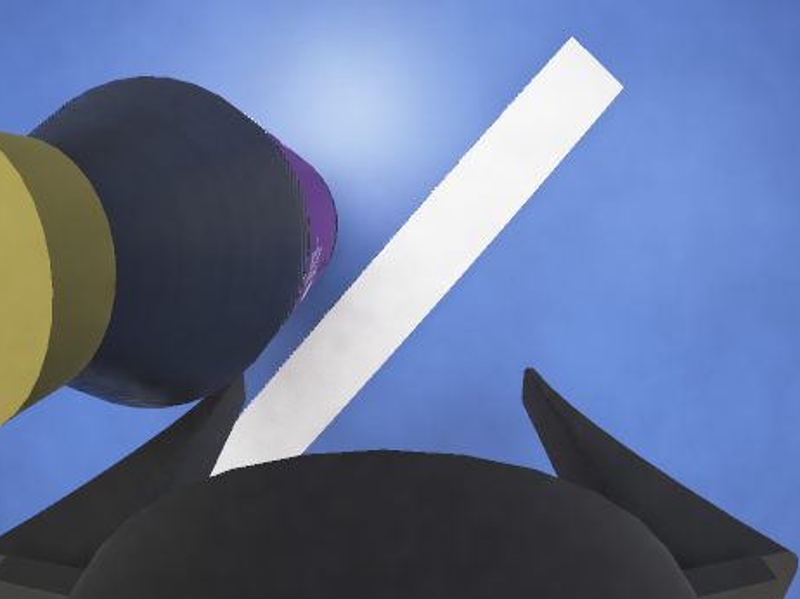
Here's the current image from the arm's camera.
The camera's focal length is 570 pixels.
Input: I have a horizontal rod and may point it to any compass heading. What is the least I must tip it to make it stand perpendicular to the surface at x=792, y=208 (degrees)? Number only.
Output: 90
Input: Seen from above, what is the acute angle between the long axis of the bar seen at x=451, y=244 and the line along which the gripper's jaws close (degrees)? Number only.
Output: 49
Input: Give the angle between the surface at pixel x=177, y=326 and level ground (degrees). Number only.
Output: 64
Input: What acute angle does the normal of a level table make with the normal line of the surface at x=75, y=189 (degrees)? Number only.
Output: 90
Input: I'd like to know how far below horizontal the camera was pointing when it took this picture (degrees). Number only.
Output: 81
